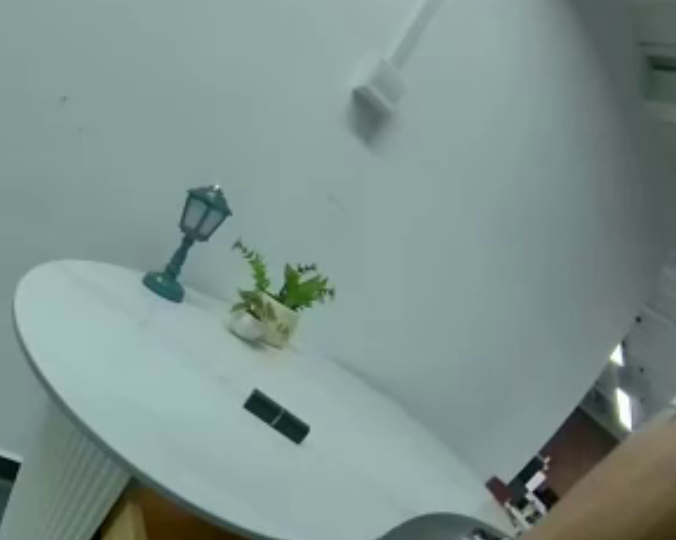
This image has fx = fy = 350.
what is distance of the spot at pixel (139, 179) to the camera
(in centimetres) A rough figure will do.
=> 65 cm
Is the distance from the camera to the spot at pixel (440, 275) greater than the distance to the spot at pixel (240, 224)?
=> yes
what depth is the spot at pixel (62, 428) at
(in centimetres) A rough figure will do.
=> 27 cm
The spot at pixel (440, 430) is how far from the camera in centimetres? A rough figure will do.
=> 135 cm
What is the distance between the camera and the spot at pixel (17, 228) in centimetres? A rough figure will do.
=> 53 cm
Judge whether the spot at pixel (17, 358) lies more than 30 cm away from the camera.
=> yes
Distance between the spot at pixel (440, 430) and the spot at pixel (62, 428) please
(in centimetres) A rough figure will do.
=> 136 cm
